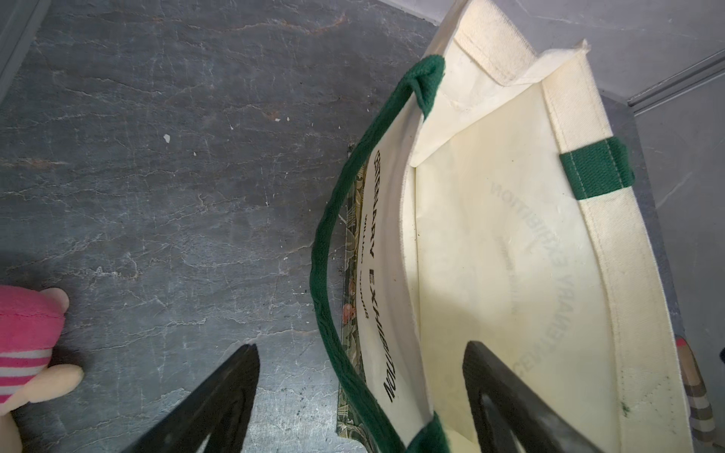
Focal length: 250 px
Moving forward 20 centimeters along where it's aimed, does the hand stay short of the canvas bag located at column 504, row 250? no
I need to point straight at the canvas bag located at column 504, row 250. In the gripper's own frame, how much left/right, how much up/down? right by 0.136 meters and down by 0.045 meters
